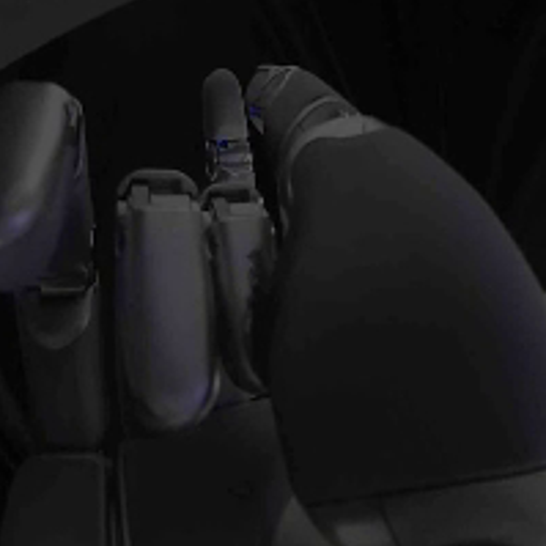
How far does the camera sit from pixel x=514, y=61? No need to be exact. The camera is 77 centimetres from pixel x=514, y=61.
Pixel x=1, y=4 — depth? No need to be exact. Approximately 19 centimetres.
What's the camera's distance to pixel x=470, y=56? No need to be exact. Maybe 79 centimetres.
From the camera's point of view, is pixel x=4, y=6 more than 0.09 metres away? yep
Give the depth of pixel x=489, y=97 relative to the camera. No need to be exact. 83 centimetres or so.
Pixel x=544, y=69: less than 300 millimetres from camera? nope
